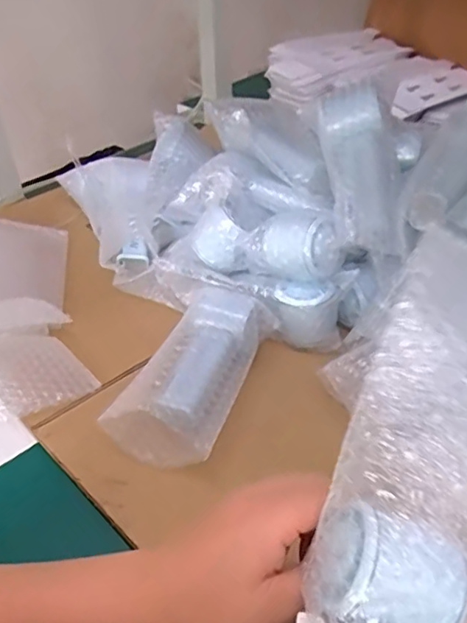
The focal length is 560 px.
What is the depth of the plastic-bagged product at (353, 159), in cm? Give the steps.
Endpoints: (346, 87), (378, 253)
Actual size ≈ 16.0 cm
Size in pixels = √((378 − 346)² + (253 − 87)²) = 169 px
Depth = focal length × actual size ÷ size in pixels = 560 × 16.0 ÷ 169 = 53.0 cm
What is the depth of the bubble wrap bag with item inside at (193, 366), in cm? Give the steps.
Endpoints: (258, 302), (136, 459)
Actual size ≈ 18.4 cm
Size in pixels = √((258 − 136)² + (459 − 302)²) = 199 px
Depth = focal length × actual size ÷ size in pixels = 560 × 18.4 ÷ 199 = 51.8 cm
